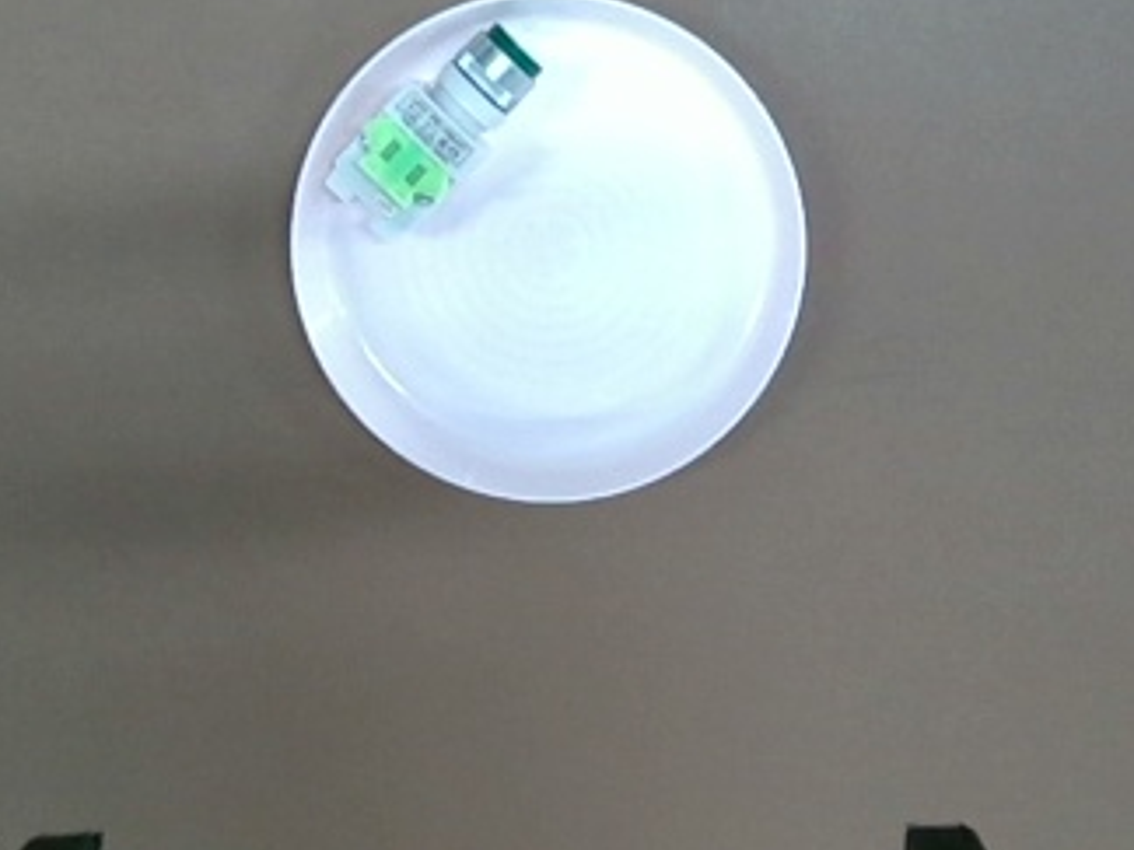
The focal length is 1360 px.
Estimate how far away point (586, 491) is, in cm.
50.8
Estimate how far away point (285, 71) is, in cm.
48.8
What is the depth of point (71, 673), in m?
0.540
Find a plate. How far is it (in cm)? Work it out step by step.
Location: (575, 323)
Edges: (292, 246), (803, 246)
Size in pixels = 803 - 292 = 511 px
Physical size ~ 18.4 cm
Depth = focal length * physical size / size in pixels = 1360 * 18.4 / 511 = 49.0 cm
